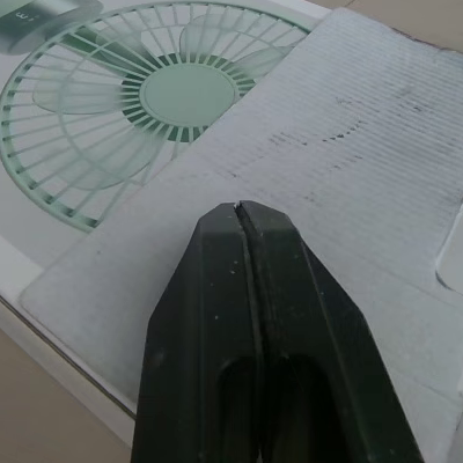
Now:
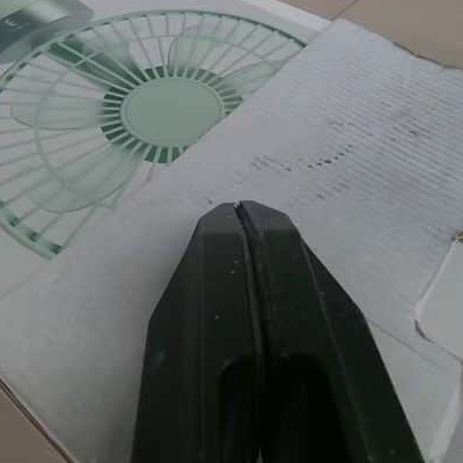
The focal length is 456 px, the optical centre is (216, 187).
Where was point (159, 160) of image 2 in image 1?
[181, 139]
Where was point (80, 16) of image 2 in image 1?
[89, 8]
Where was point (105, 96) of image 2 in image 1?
[123, 82]
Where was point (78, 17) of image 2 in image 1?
[87, 10]
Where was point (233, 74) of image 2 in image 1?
[243, 59]
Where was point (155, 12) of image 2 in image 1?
[162, 3]
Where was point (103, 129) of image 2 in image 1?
[125, 112]
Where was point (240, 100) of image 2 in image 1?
[252, 83]
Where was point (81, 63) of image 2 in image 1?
[96, 52]
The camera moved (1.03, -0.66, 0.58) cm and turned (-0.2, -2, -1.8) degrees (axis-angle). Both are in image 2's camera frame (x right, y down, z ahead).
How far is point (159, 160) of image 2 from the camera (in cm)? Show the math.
Same point in image 1: (181, 139)
Lens distortion: small
With the camera's turn undone = (181, 139) rotated by (0.2, 2, 1.8) degrees = (199, 137)
Disparity in x = 199 − 159 = 40 px
Pixels from centre = 199 − 216 = -17 px
Depth = (focal length × move right − pixels from centre × move ahead) / disparity = (456 × 1.03 − (-17) × 0.58) / 40 = (469.68 − (-9.86)) / 40 = 479.54 / 40 = 12.0 cm
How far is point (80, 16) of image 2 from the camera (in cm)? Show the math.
Same point in image 1: (89, 8)
Lens distortion: small
With the camera's turn undone = (89, 8) rotated by (0.2, 2, 1.8) degrees = (111, 4)
Disparity in x = 111 − 80 = 31 px
Pixels from centre = 111 − 216 = -105 px
Depth = (focal length × move right − pixels from centre × move ahead) / disparity = (456 × 1.03 − (-105) × 0.58) / 31 = (469.68 − (-60.9)) / 31 = 530.58 / 31 = 17.1 cm
